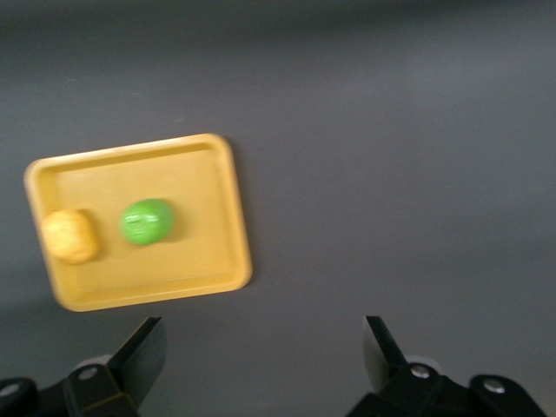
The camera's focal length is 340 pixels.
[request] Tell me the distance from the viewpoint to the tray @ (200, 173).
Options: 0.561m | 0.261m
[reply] 0.561m
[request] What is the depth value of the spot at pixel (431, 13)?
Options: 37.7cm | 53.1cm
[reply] 53.1cm
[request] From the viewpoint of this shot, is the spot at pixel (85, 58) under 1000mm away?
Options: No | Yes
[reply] Yes
